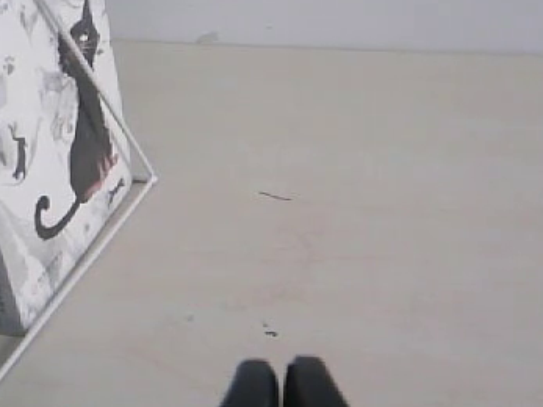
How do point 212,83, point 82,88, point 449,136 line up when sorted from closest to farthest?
point 82,88
point 449,136
point 212,83

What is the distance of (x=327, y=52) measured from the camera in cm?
66.2

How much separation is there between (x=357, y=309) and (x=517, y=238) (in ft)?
0.357

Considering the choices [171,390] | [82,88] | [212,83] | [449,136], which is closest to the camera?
[171,390]

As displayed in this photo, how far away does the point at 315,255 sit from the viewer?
0.432 meters

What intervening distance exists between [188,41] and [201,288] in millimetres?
340

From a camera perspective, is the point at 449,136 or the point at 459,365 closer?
the point at 459,365

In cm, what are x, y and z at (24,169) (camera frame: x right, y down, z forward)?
(-12.0, -1.6, 38.0)

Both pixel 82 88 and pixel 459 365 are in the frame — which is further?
pixel 82 88

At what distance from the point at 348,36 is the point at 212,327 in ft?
1.160

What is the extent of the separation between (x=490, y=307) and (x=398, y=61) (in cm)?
30.3

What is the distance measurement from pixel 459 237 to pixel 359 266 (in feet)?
0.210

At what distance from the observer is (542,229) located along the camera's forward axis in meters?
0.442

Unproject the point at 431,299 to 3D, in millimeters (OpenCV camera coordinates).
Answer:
(82, 50, 397)

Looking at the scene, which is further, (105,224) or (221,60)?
(221,60)

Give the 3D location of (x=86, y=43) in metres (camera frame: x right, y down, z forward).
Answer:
(-0.104, -0.090, 0.437)

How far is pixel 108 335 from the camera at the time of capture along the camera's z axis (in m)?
0.386

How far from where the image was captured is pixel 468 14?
63.1 centimetres

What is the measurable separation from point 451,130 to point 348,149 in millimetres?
77

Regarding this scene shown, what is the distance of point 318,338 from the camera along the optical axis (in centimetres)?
37.8

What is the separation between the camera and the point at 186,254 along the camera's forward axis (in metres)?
0.437

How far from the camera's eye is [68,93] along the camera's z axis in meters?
0.416

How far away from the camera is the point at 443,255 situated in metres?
0.426
